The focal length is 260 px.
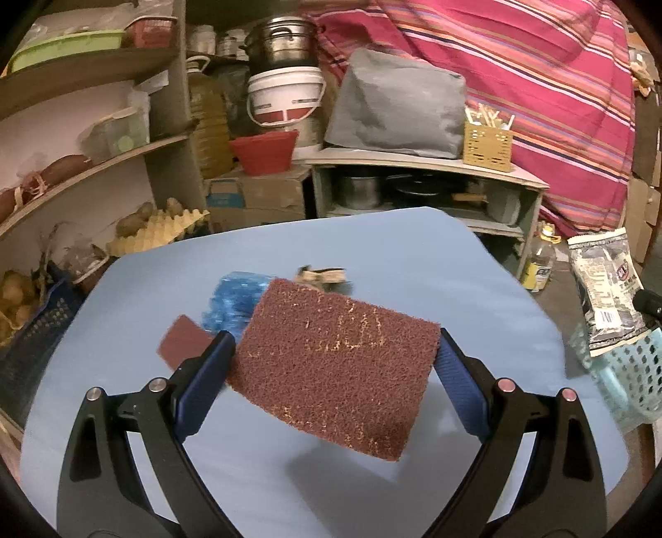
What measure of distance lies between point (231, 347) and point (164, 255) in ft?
1.334

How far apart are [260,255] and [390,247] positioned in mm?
198

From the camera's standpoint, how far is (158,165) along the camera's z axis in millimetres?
689

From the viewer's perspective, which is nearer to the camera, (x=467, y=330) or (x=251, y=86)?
(x=467, y=330)

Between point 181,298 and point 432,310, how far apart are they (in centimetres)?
32.1

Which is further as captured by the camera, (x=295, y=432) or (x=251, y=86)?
(x=251, y=86)

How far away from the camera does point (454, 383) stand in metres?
0.081

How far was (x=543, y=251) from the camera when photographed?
0.804 m

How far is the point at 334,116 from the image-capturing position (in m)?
0.824

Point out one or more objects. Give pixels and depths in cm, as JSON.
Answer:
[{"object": "blue plastic wrapper", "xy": [233, 298], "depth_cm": 23.5}, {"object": "crumpled brown paper", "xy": [320, 275], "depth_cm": 26.9}, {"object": "blue table", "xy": [413, 269], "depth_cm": 32.8}, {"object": "grey bag", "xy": [397, 107], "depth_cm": 65.5}, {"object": "white bucket", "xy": [285, 99], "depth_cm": 76.3}]

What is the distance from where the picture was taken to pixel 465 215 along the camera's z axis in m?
0.778

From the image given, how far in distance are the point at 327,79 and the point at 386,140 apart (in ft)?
1.365

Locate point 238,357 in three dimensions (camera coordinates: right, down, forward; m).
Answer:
(-0.040, 0.041, 0.100)

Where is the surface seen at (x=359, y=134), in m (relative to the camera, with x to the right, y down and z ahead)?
(0.100, -0.456, 0.821)

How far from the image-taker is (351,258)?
35.8cm

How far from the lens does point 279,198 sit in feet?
2.228

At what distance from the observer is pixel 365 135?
0.799m

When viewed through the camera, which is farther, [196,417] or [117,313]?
[117,313]
